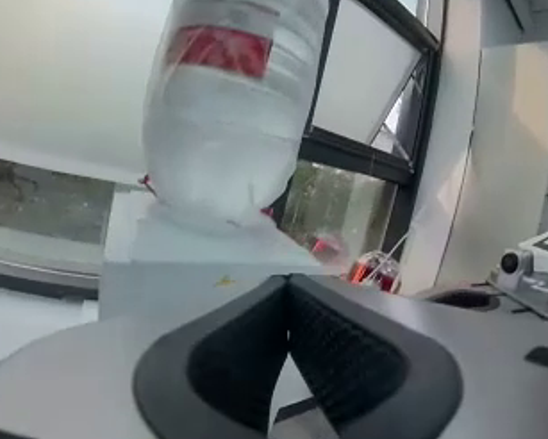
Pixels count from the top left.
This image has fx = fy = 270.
The camera is separated from the spot at column 63, row 206 by 729 mm.
The camera is separated from the spot at column 488, row 29 by 1090 mm.
The camera is separated from the spot at column 50, row 33 by 526 mm.
The camera is separated from the spot at column 334, row 34 by 988 mm.
The camera is separated from the spot at column 225, row 265 by 324 mm.
The camera is separated from the spot at column 368, row 273 by 1248 mm.
